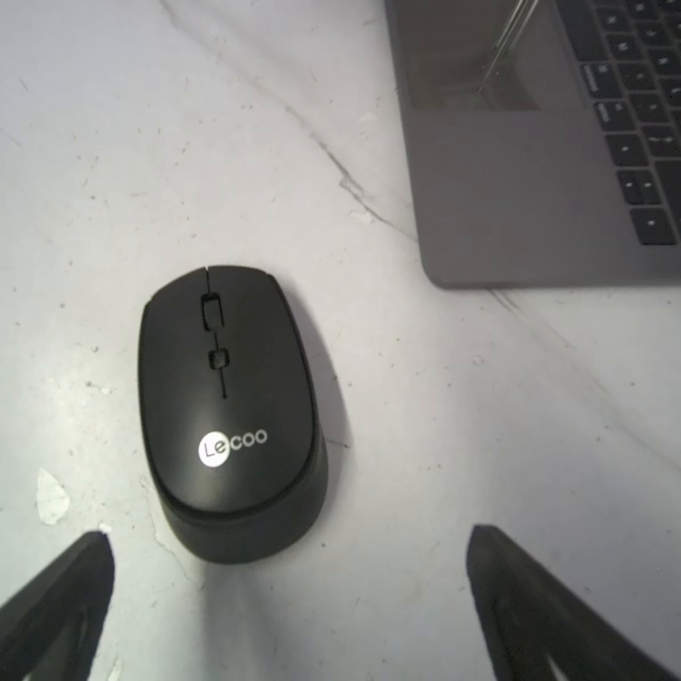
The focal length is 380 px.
If the left and right halves of the photo were swapped, would the laptop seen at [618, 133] end up in the right half? Answer: no
Should a hand pushing the laptop toward the gripper rest on its left side, camera's view? Answer: no
If you crop this photo from the top edge downward, is the laptop the last of the two to be cut away, compared with the black mouse? Answer: no
Is it correct to say that the laptop sits farther from the camera than the black mouse? Answer: yes
Hit the black mouse sideways toward the nearest side edge of the frame. Which way is that, left or right? Answer: left
If a portrait-mode effect kept the foreground crisp and blurred the background, which of the laptop or the black mouse would end up sharper? Answer: the black mouse
